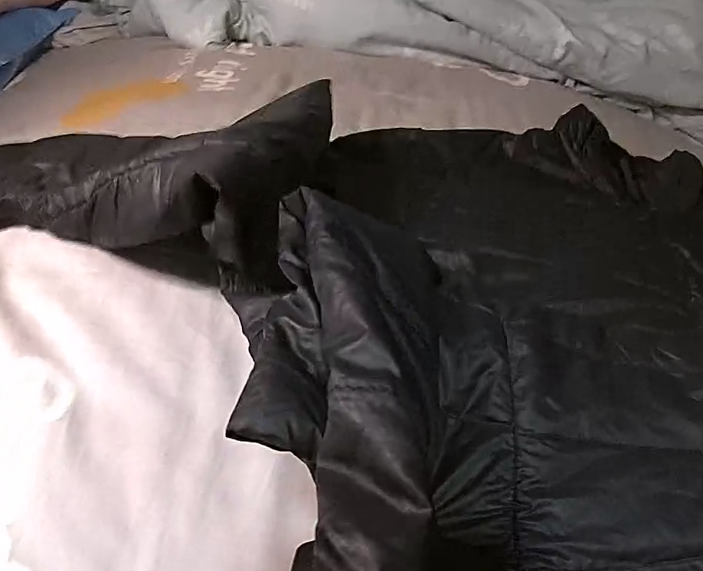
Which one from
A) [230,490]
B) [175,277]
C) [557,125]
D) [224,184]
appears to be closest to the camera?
[230,490]

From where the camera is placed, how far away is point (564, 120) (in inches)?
14.73

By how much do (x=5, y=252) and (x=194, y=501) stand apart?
0.700 feet

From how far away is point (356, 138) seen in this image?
34.5 centimetres

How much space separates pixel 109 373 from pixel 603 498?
0.204m

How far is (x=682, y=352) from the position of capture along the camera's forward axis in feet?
0.663

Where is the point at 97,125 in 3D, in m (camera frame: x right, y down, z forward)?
(-0.240, -0.165, 0.387)

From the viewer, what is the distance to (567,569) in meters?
0.108

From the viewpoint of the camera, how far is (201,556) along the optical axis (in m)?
0.137

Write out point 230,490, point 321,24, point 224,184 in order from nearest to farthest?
point 230,490 → point 224,184 → point 321,24

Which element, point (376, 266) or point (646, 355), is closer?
point (376, 266)

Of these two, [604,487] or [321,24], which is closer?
[604,487]

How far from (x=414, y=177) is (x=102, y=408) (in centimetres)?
23.5

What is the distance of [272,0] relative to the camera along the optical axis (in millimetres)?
530

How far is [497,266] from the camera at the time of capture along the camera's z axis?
24.2 cm

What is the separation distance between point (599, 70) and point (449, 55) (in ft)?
0.703

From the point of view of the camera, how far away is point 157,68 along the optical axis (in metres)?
0.500

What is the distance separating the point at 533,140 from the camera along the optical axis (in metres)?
0.368

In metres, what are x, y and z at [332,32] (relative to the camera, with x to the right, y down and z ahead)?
(-0.028, -0.335, 0.554)

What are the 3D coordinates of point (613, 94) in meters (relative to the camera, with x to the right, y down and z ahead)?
(0.382, -0.312, 0.596)

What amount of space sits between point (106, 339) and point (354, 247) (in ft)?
0.423

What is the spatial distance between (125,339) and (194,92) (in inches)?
13.35

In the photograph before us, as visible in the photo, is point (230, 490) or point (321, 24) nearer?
point (230, 490)
